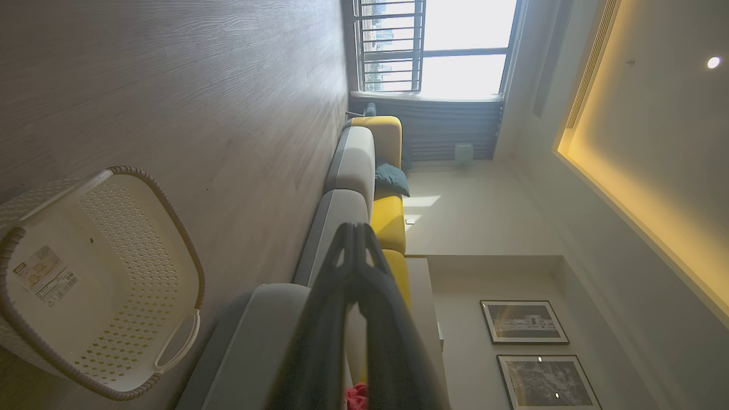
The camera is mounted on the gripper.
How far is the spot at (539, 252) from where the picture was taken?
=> Approximately 2.366 meters
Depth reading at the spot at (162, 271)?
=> Approximately 0.500 meters
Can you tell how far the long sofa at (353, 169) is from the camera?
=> Approximately 2.063 meters
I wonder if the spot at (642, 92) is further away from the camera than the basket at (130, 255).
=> Yes
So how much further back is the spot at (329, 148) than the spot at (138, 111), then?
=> Approximately 1.673 meters
